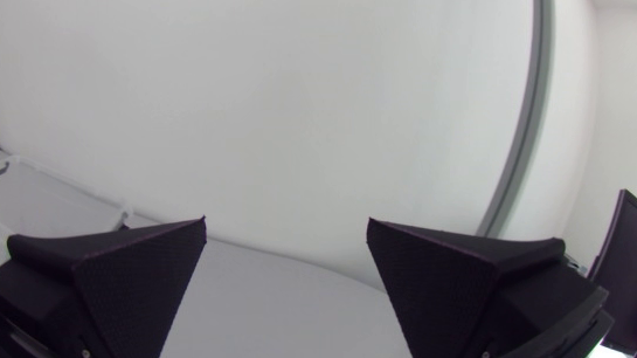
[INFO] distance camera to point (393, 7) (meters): 0.552
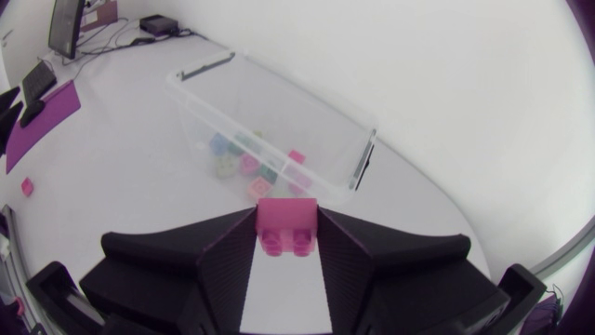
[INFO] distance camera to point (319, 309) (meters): 0.264
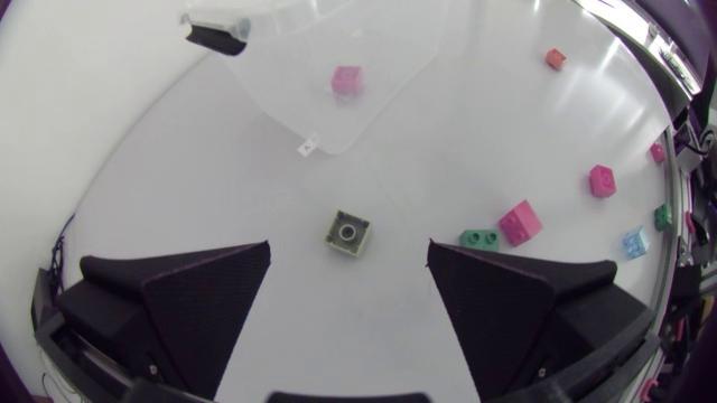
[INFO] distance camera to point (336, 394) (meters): 0.162
